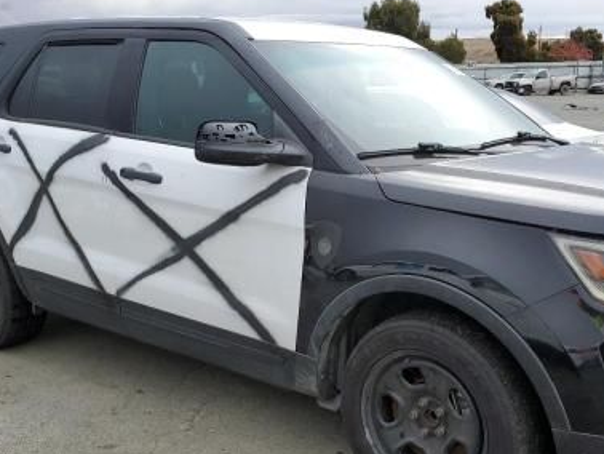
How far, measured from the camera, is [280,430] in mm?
4009

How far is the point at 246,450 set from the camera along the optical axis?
381 cm

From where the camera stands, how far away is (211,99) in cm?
381

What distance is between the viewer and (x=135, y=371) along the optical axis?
4815 mm

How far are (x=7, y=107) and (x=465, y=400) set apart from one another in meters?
3.05

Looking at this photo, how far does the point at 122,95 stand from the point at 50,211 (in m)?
0.74

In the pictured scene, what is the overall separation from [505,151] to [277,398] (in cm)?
170

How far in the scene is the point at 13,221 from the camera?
4.69 meters

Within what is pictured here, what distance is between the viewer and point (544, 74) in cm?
5304

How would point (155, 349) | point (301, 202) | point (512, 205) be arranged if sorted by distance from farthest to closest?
point (155, 349), point (301, 202), point (512, 205)

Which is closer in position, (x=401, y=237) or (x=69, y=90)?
(x=401, y=237)

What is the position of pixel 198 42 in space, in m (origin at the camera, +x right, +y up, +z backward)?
(-0.44, 0.79, -3.87)

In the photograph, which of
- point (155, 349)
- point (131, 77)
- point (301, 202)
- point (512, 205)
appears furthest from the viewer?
point (155, 349)

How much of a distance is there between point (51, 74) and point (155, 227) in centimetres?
122

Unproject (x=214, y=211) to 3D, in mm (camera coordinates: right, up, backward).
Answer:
(-353, 60, -3610)

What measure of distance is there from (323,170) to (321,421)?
140cm

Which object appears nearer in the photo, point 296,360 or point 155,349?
point 296,360

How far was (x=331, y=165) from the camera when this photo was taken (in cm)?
328

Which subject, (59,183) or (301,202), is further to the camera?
(59,183)

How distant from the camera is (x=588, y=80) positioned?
5663 cm

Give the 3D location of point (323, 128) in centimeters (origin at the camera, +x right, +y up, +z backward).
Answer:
(8, 37, -337)

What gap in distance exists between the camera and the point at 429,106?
392 cm

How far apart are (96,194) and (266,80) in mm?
1112
